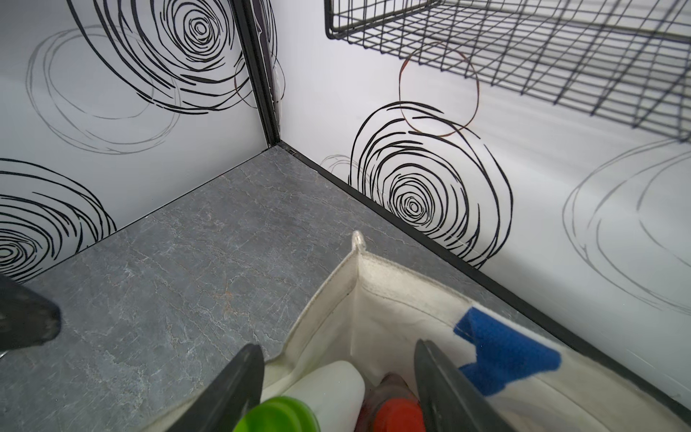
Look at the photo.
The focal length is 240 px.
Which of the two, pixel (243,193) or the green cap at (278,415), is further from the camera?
pixel (243,193)
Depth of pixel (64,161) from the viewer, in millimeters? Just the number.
418
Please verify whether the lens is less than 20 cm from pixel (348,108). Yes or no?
No
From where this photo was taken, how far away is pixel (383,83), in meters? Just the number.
0.387
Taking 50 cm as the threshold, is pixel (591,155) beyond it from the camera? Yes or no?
No
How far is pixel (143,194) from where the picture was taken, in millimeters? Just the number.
528
